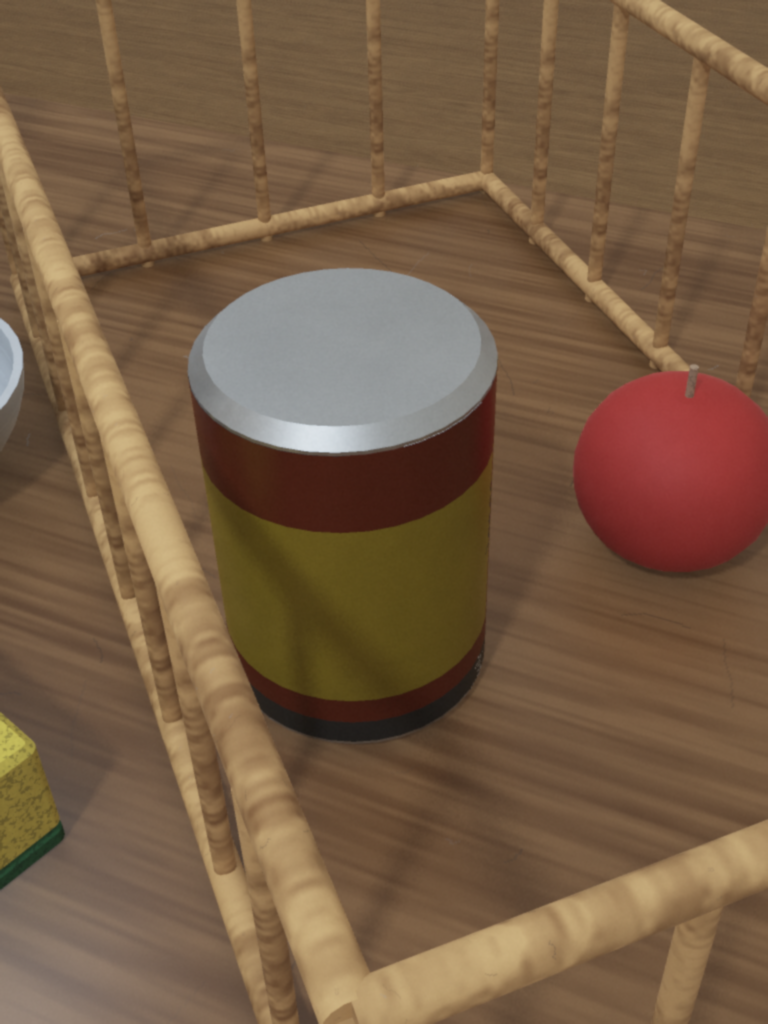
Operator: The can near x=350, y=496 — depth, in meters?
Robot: Roughly 0.281 m.
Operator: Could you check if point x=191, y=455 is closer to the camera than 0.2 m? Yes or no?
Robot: No.
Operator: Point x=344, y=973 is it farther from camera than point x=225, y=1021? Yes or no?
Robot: No.
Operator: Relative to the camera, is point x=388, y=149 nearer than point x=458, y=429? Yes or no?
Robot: No.
